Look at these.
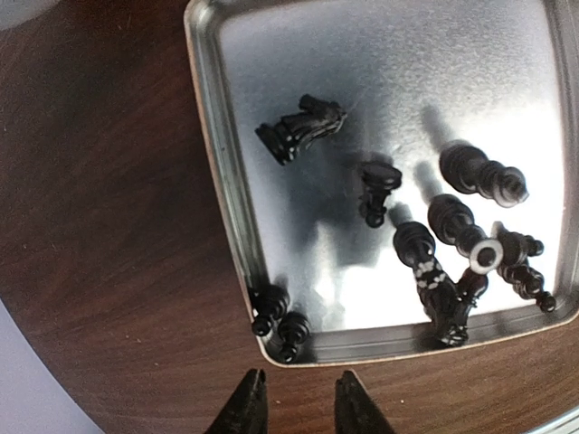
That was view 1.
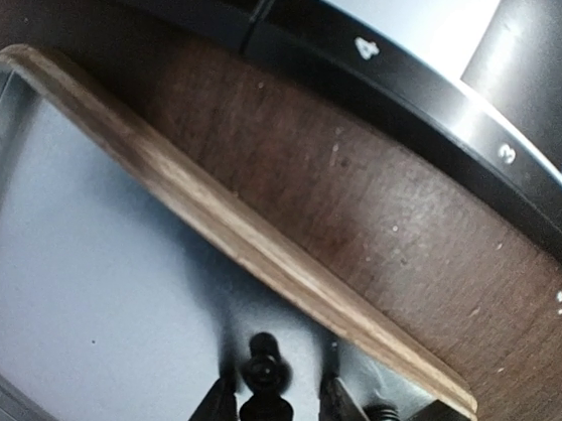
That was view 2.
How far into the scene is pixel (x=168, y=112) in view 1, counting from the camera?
That's 12 cm.

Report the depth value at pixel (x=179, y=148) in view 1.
I'd estimate 12 cm.

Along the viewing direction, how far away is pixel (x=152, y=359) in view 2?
About 9 cm.

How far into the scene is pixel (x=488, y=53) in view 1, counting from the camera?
Estimated at 9 cm.

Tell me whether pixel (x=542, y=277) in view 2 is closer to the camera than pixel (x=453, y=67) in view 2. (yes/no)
no

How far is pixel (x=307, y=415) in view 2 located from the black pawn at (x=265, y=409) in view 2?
Best guess: 2 cm.

